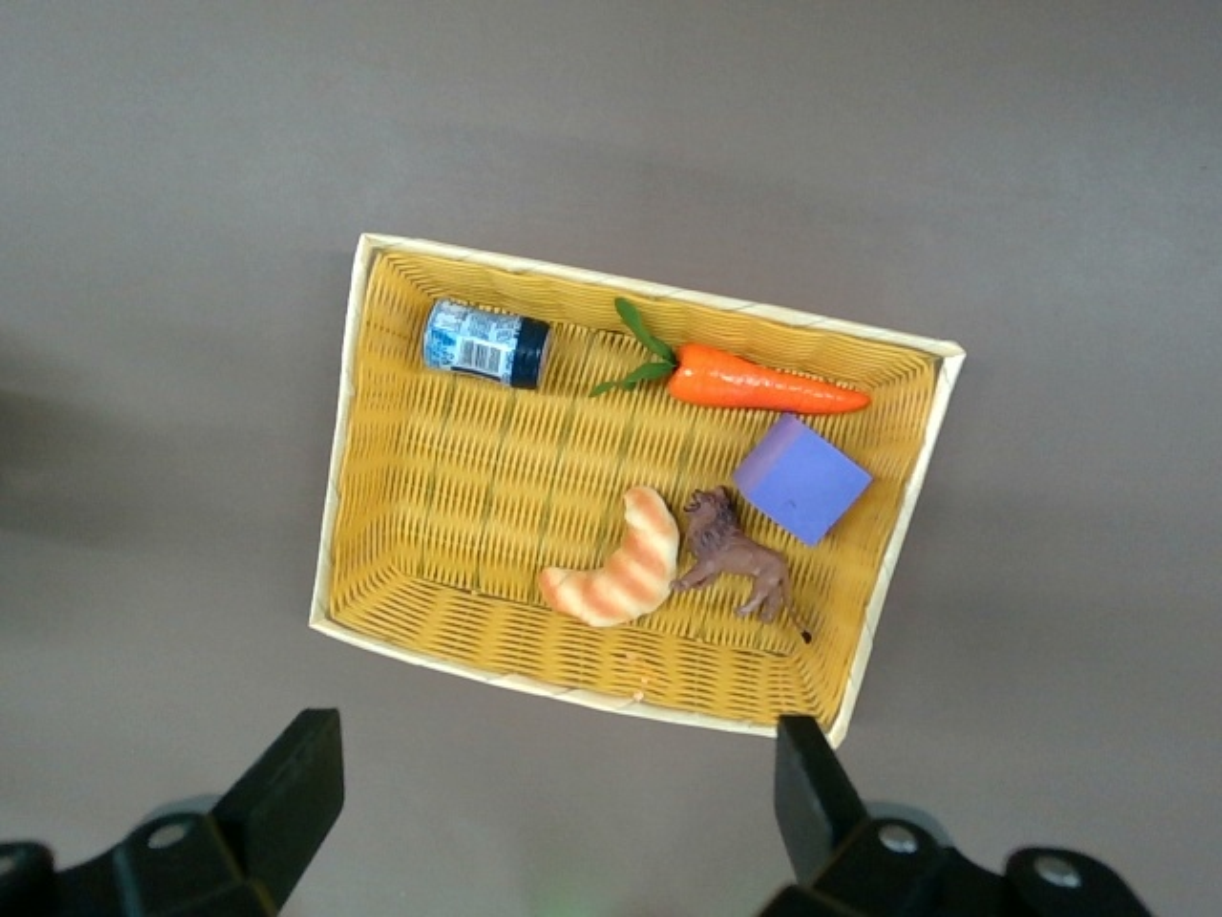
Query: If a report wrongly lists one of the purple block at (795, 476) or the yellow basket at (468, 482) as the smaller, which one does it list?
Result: the yellow basket
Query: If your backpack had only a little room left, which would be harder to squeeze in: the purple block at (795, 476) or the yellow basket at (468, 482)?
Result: the yellow basket
